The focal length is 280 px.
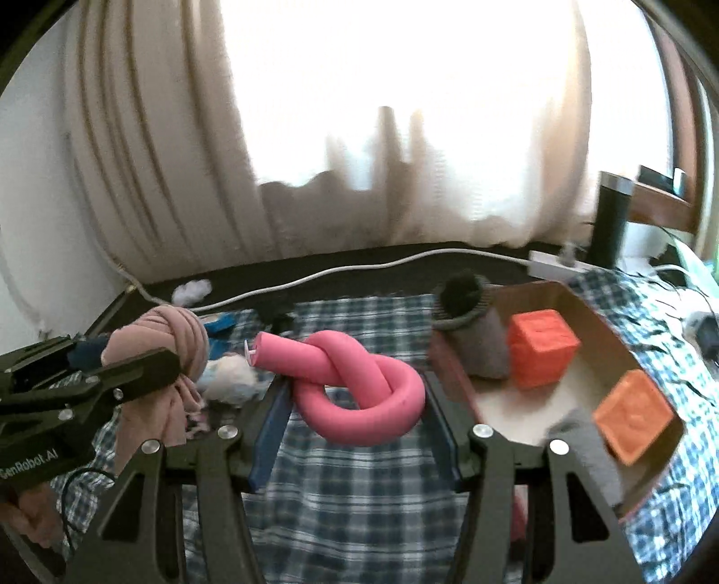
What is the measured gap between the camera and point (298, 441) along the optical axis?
0.216m

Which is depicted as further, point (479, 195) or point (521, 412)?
point (479, 195)

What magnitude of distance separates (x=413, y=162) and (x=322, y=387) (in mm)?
417

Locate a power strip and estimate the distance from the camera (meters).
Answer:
(562, 267), 0.339 meters

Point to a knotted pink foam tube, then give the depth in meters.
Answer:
(360, 387), 0.105 meters

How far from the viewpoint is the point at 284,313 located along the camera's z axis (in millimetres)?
336

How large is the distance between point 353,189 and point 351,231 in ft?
0.292

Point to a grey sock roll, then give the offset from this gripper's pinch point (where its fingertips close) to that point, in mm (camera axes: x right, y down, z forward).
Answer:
[472,328], offset (90, -20, 68)

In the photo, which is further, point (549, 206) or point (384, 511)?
point (549, 206)

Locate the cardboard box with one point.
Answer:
(598,323)

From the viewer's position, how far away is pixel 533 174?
329 millimetres

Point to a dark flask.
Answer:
(614, 215)

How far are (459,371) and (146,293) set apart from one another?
2.201 ft

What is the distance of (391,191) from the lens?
43.8 cm

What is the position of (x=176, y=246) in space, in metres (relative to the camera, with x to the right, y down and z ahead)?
(-0.391, -0.132, 0.508)

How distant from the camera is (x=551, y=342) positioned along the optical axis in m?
0.196

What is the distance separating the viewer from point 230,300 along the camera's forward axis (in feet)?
1.414

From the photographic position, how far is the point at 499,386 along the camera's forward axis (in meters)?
0.229

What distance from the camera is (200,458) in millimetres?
62

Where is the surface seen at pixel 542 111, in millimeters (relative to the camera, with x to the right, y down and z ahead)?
(313, -324, 288)

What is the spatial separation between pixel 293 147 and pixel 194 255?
0.319 metres

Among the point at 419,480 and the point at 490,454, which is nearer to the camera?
the point at 490,454
